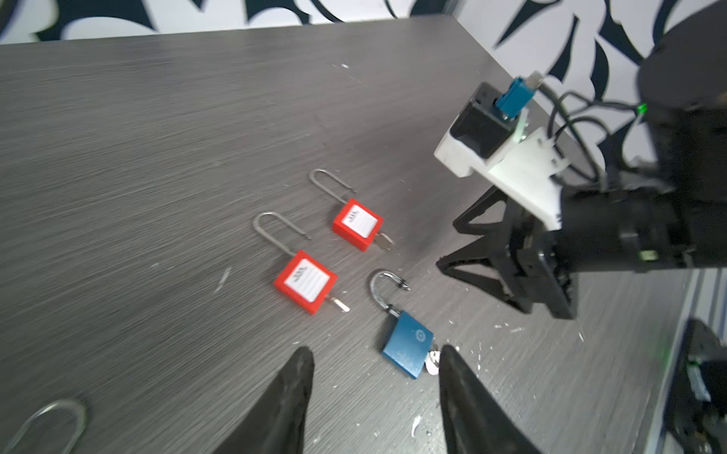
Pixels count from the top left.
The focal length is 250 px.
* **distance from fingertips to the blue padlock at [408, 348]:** 164 mm.
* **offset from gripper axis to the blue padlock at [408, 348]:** 35 mm right / 125 mm down.
